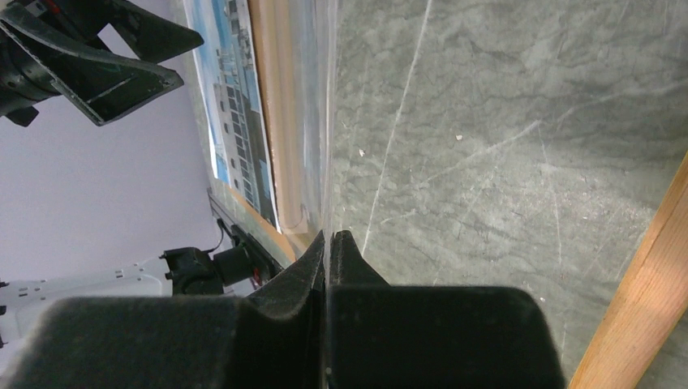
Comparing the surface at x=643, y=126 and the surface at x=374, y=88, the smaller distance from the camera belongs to the surface at x=643, y=126.
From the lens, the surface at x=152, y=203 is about 792 mm away.
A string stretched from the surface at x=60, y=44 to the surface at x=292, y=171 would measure 224 mm.
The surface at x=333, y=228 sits 358 mm from the camera.
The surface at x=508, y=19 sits 158 mm from the camera.
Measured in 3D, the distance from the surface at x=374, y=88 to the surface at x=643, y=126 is 157 mm.
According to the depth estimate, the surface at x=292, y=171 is 397 mm from the camera.
